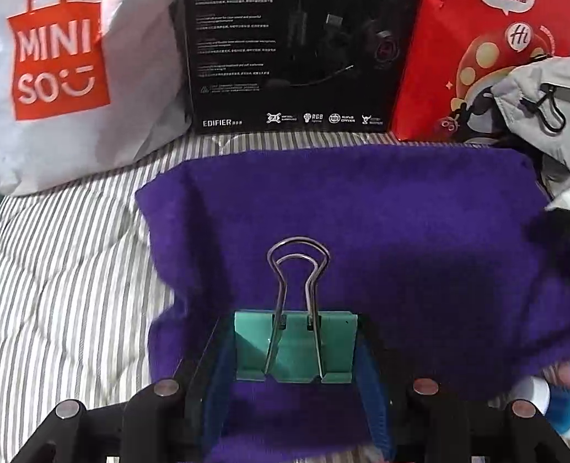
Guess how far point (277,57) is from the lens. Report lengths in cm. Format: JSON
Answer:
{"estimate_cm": 27.8}
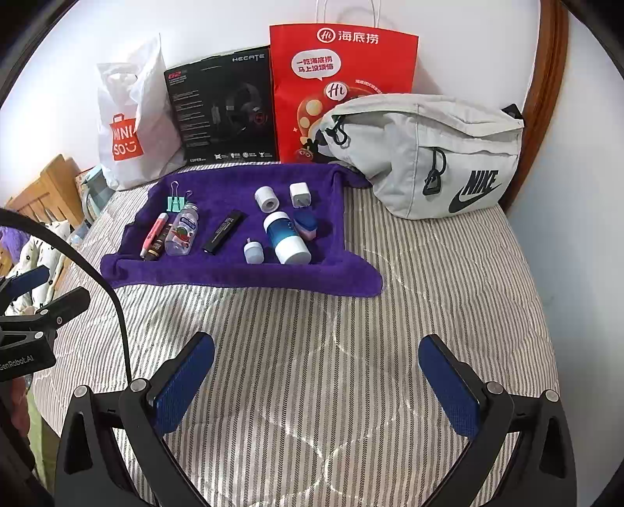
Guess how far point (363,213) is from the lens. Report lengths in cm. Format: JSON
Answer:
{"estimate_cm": 35.7}
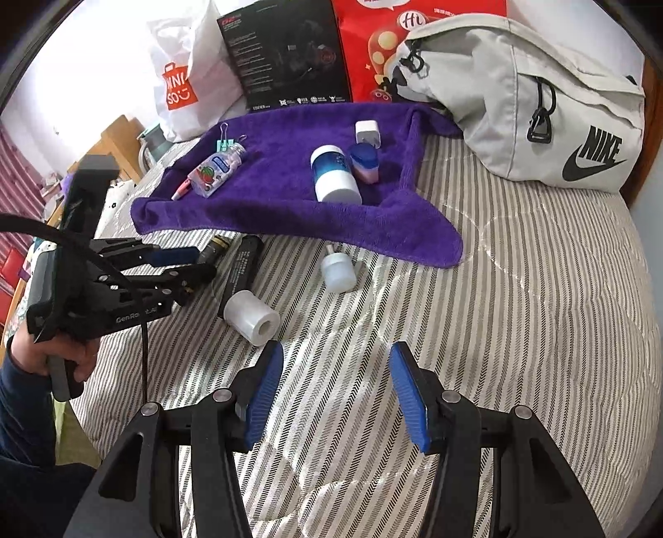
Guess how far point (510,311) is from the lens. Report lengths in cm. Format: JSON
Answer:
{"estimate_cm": 15.5}
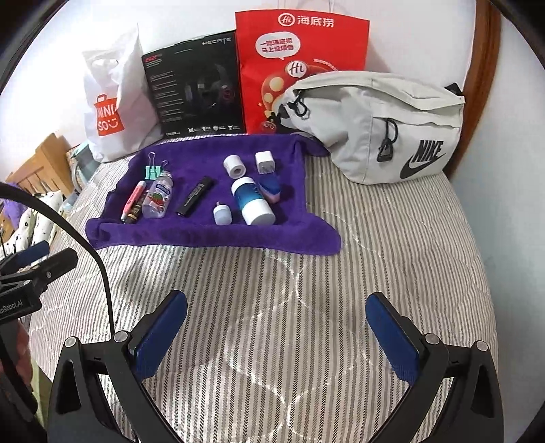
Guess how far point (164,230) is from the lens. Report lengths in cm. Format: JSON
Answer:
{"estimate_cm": 24.4}
